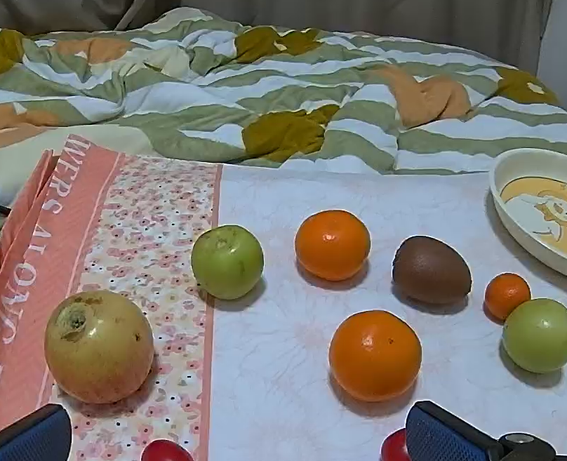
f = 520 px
What is the direct line distance between the spot at pixel column 305, row 391 and the spot at pixel column 273, row 67? I need it in mm. Just the number. -> 984
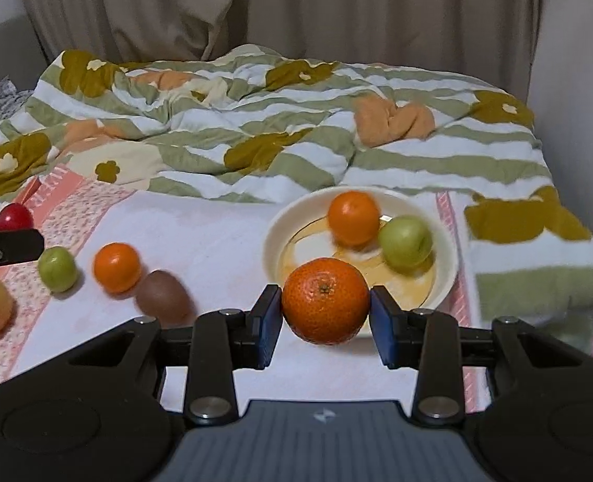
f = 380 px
What is the direct line distance between the spot at pixel column 430, row 231 and the spot at pixel column 422, row 256? I need it in mm. Just the number. -> 26
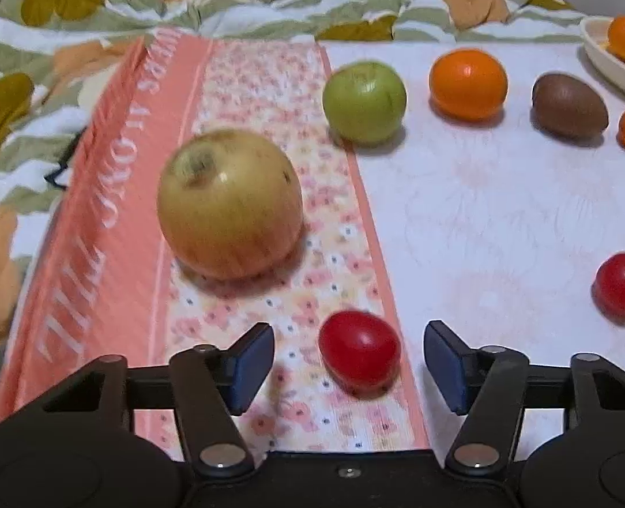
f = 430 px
What is the direct line distance between the spot at pixel column 194, row 337 and the spot at pixel column 584, row 247? I need it in mm. Just the number. -> 213
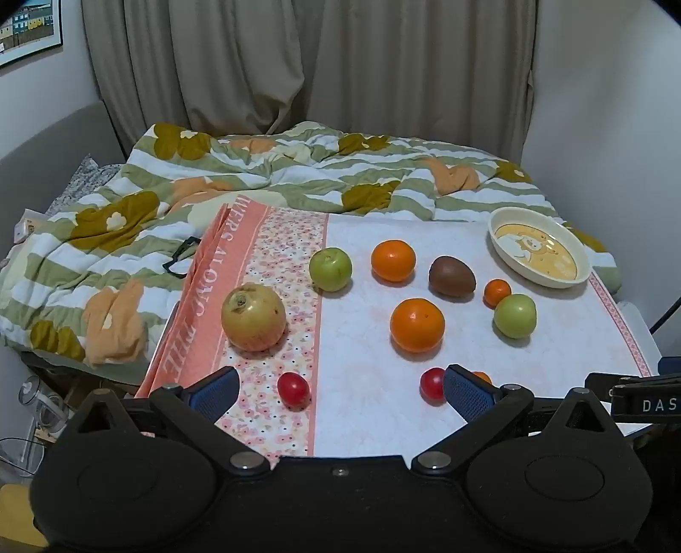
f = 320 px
What is the direct line distance between the spot at pixel column 326, row 159 and the spot at pixel column 280, row 246? I need it in mm. Just the number. -> 801
